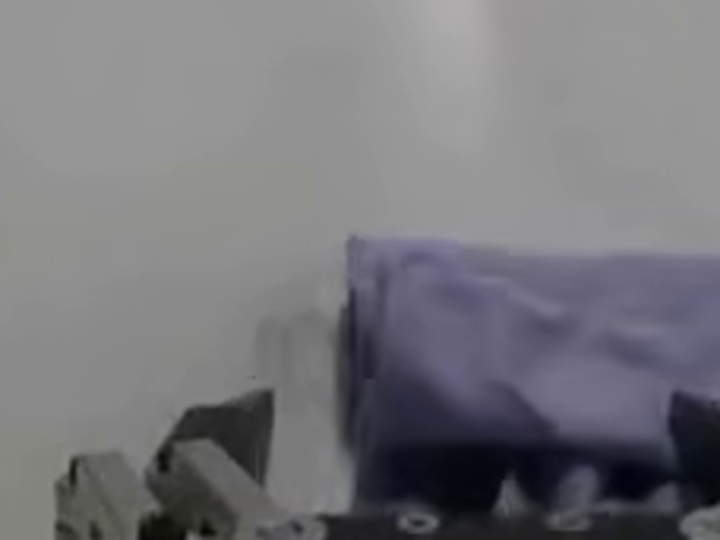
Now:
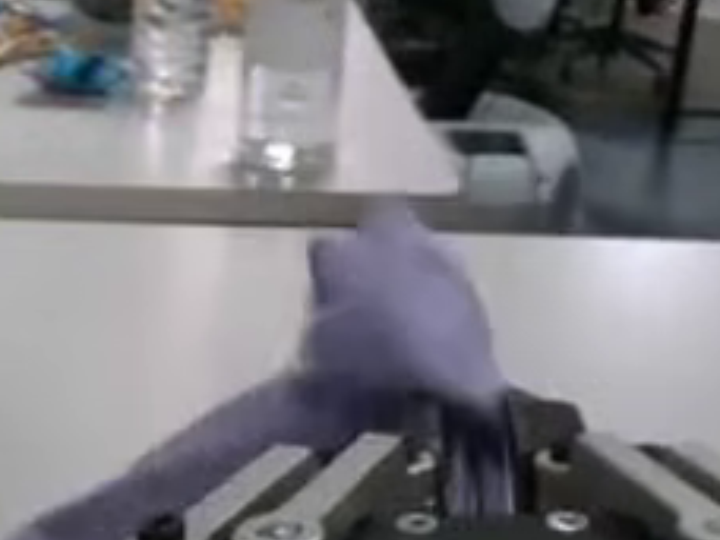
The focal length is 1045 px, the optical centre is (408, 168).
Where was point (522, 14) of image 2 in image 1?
out of view
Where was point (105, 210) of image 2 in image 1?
out of view
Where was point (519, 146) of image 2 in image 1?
out of view
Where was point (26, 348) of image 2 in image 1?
out of view
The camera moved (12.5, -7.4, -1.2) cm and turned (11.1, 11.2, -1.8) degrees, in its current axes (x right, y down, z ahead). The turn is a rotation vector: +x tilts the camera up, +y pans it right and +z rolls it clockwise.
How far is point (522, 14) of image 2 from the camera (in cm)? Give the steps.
Match in image 1: out of view, so can't triangulate
Depth ≈ 234.7 cm
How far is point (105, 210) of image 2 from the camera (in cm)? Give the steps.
Match in image 1: out of view, so can't triangulate
Depth ≈ 65.4 cm
